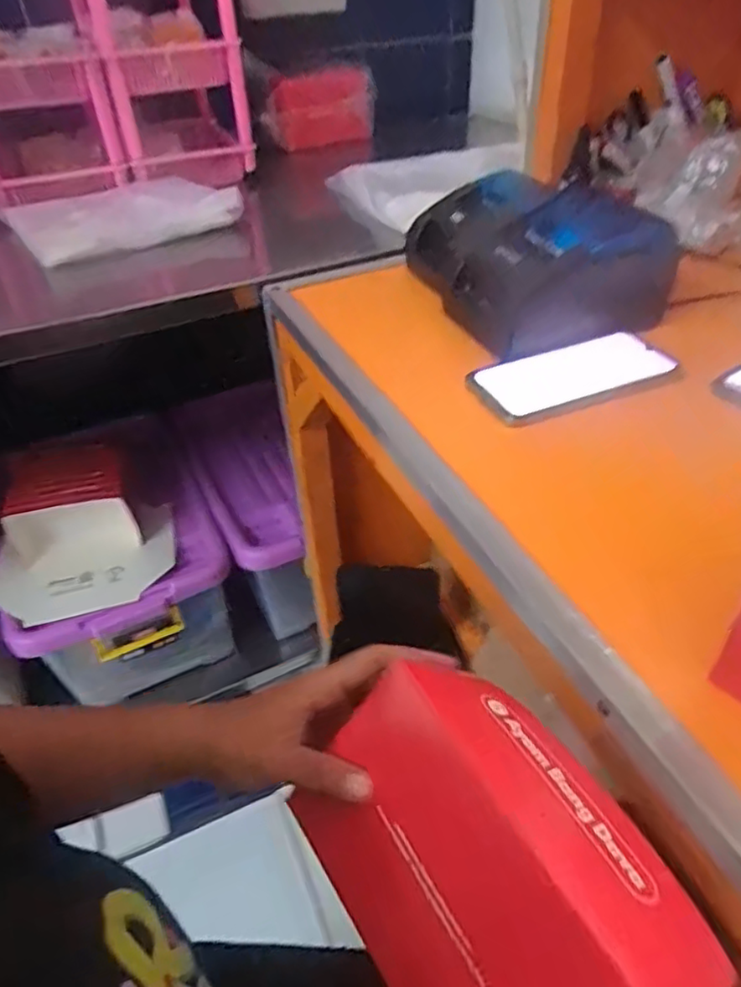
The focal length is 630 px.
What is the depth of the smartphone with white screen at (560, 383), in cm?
54.2
